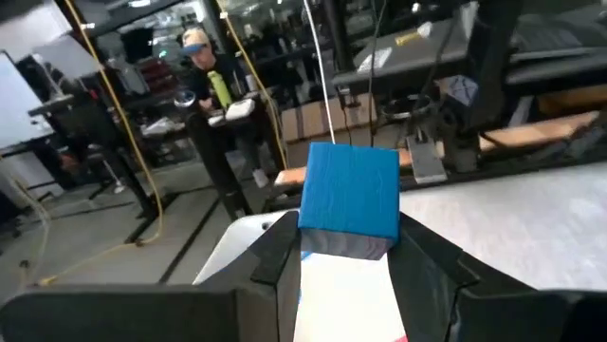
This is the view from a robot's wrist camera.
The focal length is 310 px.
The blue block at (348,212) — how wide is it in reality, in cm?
3.0 cm
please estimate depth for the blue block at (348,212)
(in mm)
94 mm
